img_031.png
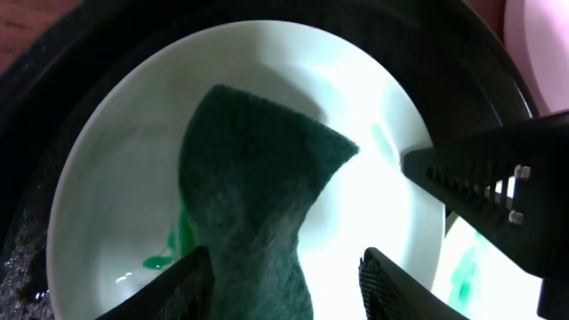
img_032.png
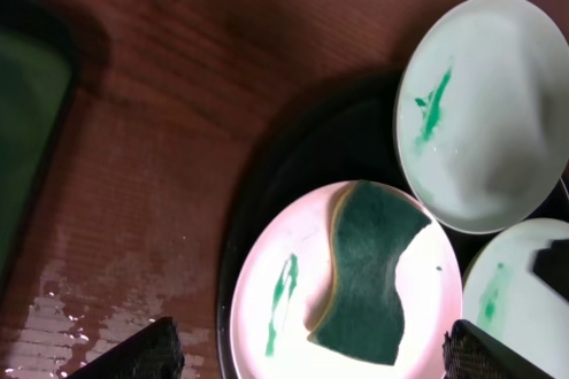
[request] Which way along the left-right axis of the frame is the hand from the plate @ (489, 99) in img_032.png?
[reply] left
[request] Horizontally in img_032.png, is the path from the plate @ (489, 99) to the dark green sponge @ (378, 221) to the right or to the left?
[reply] left
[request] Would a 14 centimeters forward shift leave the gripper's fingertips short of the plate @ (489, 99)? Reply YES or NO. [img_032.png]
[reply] YES
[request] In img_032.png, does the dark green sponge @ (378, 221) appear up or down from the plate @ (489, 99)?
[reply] down
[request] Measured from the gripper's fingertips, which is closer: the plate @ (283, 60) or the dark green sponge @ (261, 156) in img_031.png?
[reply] the dark green sponge
